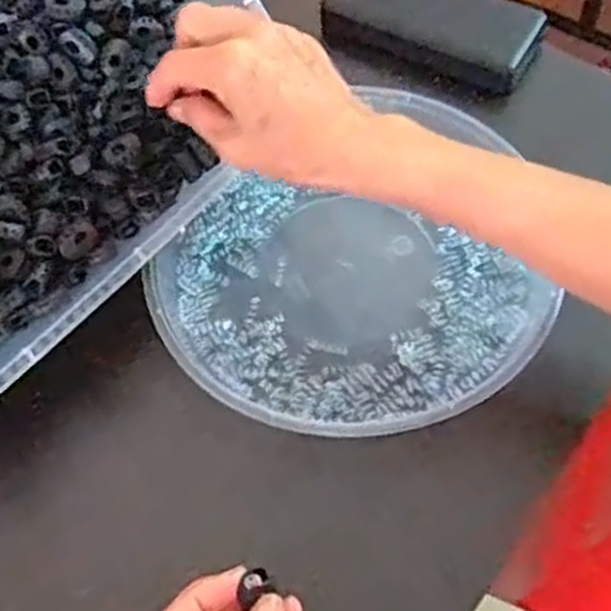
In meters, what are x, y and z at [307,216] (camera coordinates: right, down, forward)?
(0.001, -0.057, 0.516)

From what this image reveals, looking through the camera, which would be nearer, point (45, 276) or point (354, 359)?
point (45, 276)

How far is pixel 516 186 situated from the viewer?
1.263 feet

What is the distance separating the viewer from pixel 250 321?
0.482 metres

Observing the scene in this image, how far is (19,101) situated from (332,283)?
8.17 inches

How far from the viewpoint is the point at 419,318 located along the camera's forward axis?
477 millimetres

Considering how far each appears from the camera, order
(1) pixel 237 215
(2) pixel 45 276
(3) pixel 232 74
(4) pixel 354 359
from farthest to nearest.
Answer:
(1) pixel 237 215
(4) pixel 354 359
(2) pixel 45 276
(3) pixel 232 74

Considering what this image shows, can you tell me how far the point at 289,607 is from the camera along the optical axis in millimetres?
370

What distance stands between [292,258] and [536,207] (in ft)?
0.550

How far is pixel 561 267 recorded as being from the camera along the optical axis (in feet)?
1.281

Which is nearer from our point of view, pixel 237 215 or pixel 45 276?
pixel 45 276

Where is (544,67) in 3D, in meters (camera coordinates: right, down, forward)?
(0.176, -0.175, 0.589)

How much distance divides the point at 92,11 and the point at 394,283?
0.234 meters

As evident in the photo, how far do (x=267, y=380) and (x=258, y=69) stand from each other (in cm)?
17.6

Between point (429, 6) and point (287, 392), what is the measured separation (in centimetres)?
31.1

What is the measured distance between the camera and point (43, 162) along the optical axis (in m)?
0.432

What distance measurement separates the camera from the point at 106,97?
44.7cm

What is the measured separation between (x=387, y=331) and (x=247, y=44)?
189 mm

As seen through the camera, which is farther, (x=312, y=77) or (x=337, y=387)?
(x=337, y=387)

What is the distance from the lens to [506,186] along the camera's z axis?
384 millimetres

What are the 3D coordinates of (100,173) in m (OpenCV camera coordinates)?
(-0.113, -0.073, 0.444)

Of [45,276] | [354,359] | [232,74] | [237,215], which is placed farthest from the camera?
[237,215]

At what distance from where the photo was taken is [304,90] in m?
0.379
